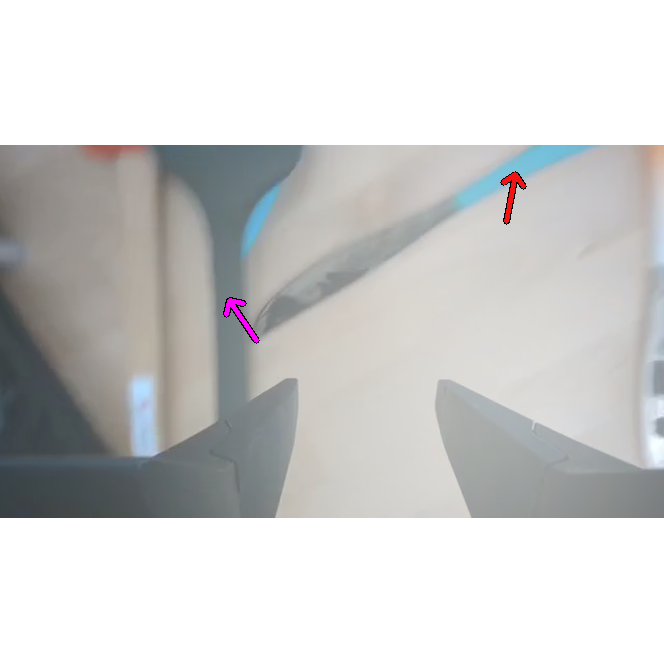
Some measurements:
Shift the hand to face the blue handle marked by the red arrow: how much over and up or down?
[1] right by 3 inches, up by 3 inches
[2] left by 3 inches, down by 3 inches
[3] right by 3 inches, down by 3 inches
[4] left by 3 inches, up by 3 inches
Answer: [1]
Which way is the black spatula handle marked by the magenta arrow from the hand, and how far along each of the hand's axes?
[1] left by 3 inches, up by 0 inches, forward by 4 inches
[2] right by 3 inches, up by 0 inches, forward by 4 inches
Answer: [1]
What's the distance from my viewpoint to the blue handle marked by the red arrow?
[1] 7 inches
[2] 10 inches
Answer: [1]
